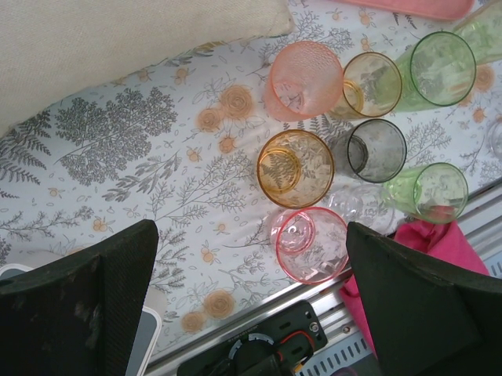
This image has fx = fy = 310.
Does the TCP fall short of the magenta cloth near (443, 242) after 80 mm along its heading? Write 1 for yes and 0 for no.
1

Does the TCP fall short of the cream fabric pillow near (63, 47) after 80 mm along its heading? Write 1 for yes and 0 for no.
1

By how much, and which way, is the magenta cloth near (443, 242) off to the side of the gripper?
24.8 cm to the right.

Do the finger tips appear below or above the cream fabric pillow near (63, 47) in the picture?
Below.

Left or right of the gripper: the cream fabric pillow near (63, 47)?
Left.

